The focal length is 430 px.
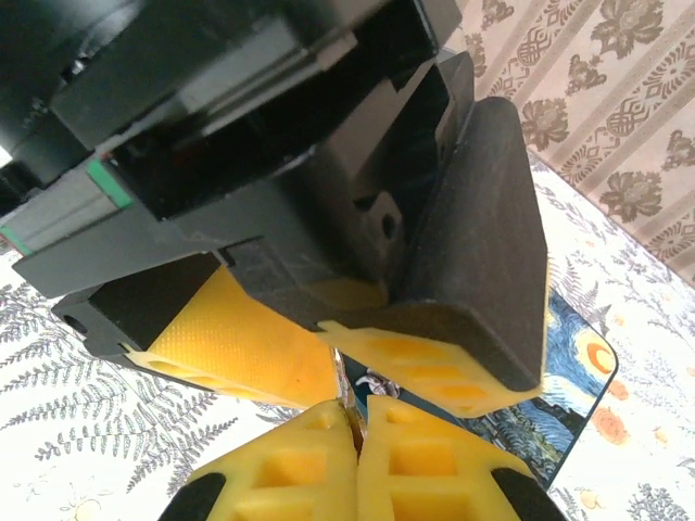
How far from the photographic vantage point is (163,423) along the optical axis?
8.88 inches

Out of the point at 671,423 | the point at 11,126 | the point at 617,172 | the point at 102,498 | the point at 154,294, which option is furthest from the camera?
the point at 617,172

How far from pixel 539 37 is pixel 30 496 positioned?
2.058 ft

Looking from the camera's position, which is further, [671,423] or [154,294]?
[671,423]

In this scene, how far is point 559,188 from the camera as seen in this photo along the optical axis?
51.4cm

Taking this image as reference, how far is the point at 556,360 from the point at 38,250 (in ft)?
0.83

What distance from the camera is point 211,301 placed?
107mm

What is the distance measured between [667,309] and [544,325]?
0.48 meters

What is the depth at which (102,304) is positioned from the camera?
0.282ft

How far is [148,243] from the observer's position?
53mm

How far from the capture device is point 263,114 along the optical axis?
4.7 cm

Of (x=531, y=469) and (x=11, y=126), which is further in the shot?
(x=531, y=469)

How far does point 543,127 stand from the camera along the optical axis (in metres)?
0.56

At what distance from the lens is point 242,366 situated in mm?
108

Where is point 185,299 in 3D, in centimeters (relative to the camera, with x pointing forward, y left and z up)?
(10.1, 3.9, -0.9)

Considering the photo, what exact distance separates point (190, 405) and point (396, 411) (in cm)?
18.9

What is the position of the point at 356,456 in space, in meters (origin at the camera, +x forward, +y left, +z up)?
(0.068, -0.001, -0.032)
